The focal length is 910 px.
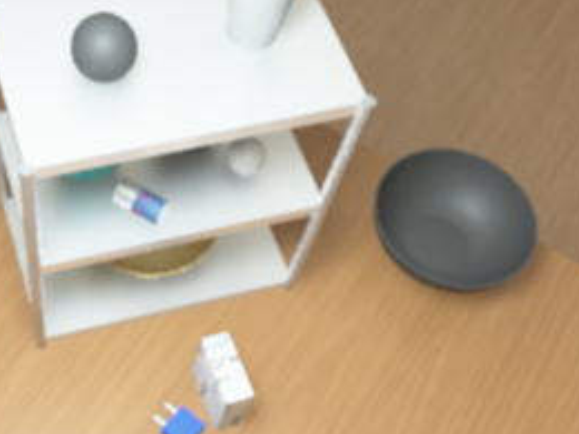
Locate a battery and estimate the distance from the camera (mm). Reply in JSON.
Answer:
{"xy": [141, 201], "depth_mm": 878}

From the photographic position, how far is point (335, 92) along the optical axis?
0.820 meters

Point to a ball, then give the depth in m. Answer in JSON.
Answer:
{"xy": [103, 47], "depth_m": 0.733}

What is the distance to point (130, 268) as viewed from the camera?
1.026 meters

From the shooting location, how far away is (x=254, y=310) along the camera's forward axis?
106.4cm

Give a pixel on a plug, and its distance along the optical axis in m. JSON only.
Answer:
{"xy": [181, 428], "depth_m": 0.944}

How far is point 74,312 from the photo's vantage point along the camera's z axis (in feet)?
3.269

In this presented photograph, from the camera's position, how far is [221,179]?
94.1cm

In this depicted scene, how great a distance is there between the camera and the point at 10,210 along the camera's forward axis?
3.450 ft

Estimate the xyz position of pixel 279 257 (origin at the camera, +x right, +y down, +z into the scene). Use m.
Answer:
(-0.012, 0.047, 1.091)

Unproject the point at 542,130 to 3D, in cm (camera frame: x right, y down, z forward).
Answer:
(63.5, -21.3, 250.6)

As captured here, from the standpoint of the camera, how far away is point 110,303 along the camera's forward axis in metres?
1.012

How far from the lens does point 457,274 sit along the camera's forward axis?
1.140 m
